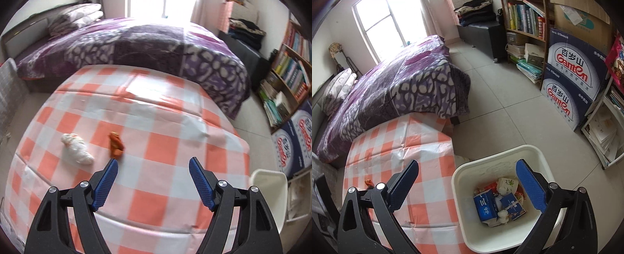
Operator: Straight-line distance, the pale crumpled packet located at [507, 185] to the white bin located at [460, 187]? No need to be exact. Write numbers in words.
Robot: Two hundred eighteen millimetres
Operator: What's the camera depth reading for the pale crumpled packet located at [507, 185]? No need to be exact. Write numbers in words.
Robot: Three hundred ninety-six millimetres
Operator: Which sits closer to the camera, the spot at [558, 62] or the white bin located at [460, 187], in this frame?
Robot: The white bin located at [460, 187]
Operator: Who is nearer to the camera, the spot at [452, 33] or the spot at [417, 108]?
Robot: The spot at [417, 108]
Operator: What's the distance to the spot at [482, 71] from the camera position? No need to be exact. Write numbers in words.
Robot: Nine hundred ninety-eight millimetres
Operator: please estimate depth for the spot at [393, 183]
No need to be exact. Write numbers in words.
Robot: Sixty-seven millimetres
Operator: Need depth of the spot at [452, 50] from the camera. No need to be exact. Write numbers in words.
Robot: One thousand five hundred sixty-nine millimetres
Operator: depth from camera for the spot at [368, 171]
No need to be exact. Write numbers in words.
Robot: Three hundred nine millimetres
